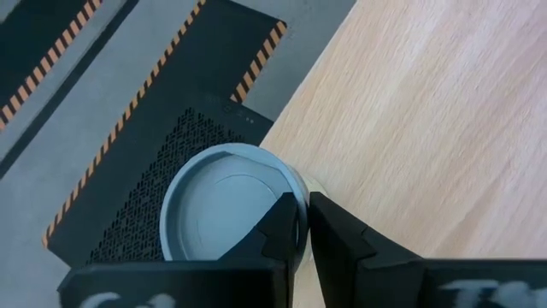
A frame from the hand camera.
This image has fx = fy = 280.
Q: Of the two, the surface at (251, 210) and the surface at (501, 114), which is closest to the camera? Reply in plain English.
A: From the camera's viewpoint, the closer of the surface at (251, 210) and the surface at (501, 114) is the surface at (251, 210).
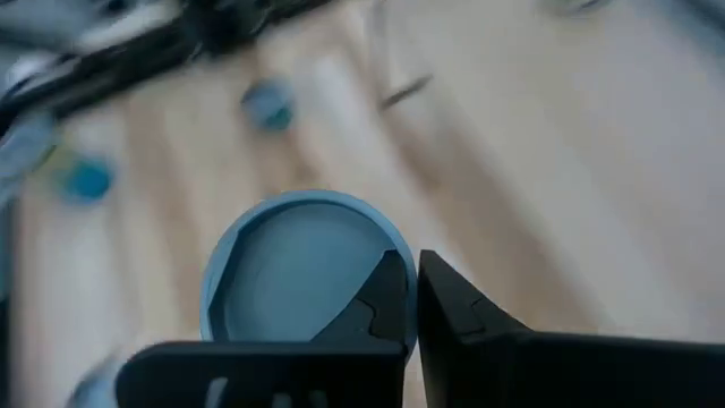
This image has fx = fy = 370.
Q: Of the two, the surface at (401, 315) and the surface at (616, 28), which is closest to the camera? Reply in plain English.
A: From the camera's viewpoint, the closer of the surface at (401, 315) and the surface at (616, 28) is the surface at (401, 315).
